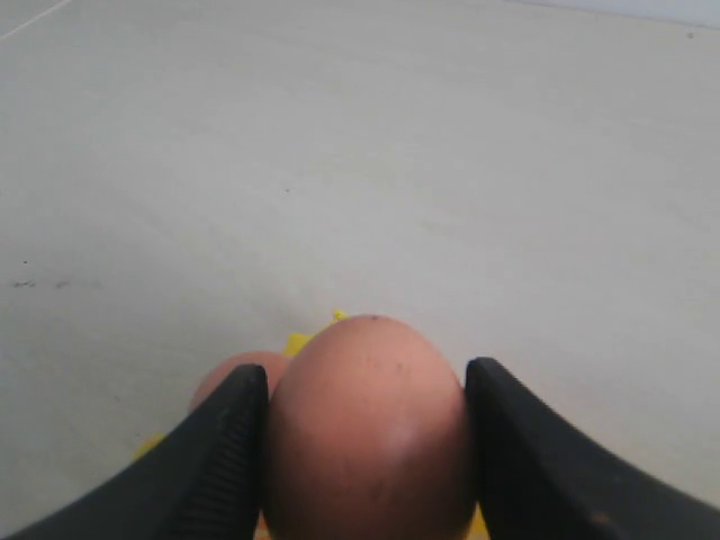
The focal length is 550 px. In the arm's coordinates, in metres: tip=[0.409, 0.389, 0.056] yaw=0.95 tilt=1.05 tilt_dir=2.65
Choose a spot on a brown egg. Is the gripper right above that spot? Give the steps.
Brown egg: at (369, 433)
Spot straight below the gripper: (365, 403)
Error right in the image ≈ 0.005 m
Error up in the image ≈ -0.015 m
Image right, in the arm's axes = (cos(yaw), sin(yaw)) = (cos(0.95), sin(0.95)) = (0.582, 0.813)
Image up, in the arm's axes = (-sin(yaw), cos(yaw)) = (-0.813, 0.582)
Move = error right × image right + error up × image up = 0.005 × (0.582, 0.813) + (-0.015) × (-0.813, 0.582) = (0.015, -0.005) m
New position = tip + move = (0.409, 0.389) + (0.015, -0.005) = (0.424, 0.384) m
Distance to move = √(0.015² + (-0.005)²) = 0.016 m
Lined up (within 0.02 m)? 0.016 < 0.02, so yes
